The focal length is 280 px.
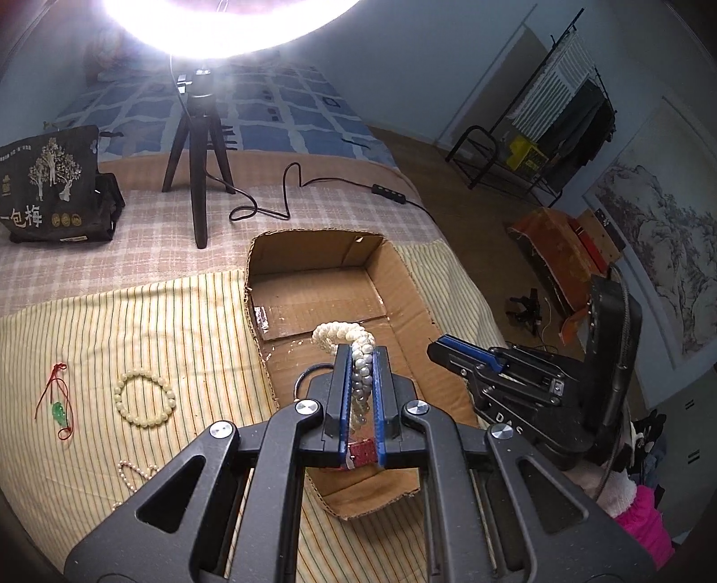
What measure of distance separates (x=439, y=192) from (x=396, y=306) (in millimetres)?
1283

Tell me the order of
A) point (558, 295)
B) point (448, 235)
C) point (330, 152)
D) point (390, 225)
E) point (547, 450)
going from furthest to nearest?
point (558, 295)
point (448, 235)
point (330, 152)
point (390, 225)
point (547, 450)

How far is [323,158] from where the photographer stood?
497 mm

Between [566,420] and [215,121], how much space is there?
408mm

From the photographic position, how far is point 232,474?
0.054 m

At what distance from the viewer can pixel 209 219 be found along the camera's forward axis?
0.315m

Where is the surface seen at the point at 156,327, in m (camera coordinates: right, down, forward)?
(-0.195, 0.042, 0.211)

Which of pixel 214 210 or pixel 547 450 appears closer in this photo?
pixel 547 450

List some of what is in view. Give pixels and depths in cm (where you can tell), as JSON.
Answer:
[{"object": "brown floor", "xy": [430, 148], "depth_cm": 182.5}, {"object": "black tripod", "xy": [196, 157], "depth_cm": 23.4}, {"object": "blue patterned sheet", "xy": [286, 116], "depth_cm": 59.4}, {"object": "clothes rack", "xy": [555, 110], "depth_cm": 131.2}, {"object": "landscape painting", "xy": [663, 241]}]

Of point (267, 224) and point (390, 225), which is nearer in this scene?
point (267, 224)

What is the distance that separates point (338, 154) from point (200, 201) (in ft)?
1.214

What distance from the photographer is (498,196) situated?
6.150 ft

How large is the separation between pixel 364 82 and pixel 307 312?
1.602 meters

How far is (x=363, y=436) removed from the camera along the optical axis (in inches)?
9.24

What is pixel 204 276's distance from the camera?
0.852 ft

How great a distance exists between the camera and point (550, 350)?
3.440 feet

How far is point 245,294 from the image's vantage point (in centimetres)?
21.1

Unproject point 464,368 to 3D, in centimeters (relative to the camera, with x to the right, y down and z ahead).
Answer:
(7.6, 6.2, 18.4)
